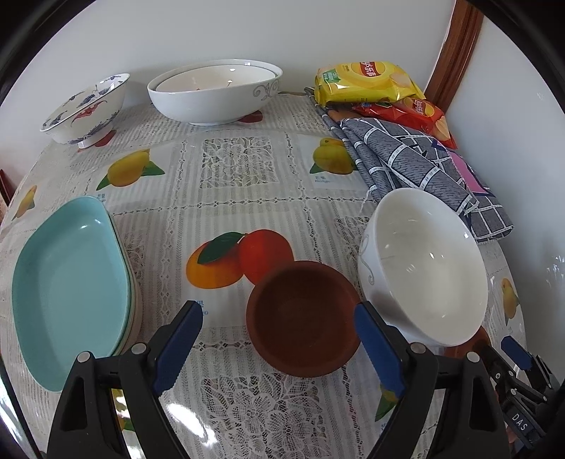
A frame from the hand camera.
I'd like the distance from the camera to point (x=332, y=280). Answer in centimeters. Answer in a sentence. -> From where the picture was taken, point (x=332, y=280) is about 13.6 cm away.
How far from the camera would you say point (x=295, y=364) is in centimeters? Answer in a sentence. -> The camera is separated from point (x=295, y=364) by 10.9 cm.
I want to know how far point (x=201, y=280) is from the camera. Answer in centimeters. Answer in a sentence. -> The picture puts point (x=201, y=280) at a depth of 15.4 cm.
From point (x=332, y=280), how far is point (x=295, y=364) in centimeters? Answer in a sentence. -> The direct distance between point (x=332, y=280) and point (x=295, y=364) works out to 5.8 cm.
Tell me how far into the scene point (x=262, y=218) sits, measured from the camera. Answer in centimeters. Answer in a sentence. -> Looking through the camera, point (x=262, y=218) is about 18.7 cm away.
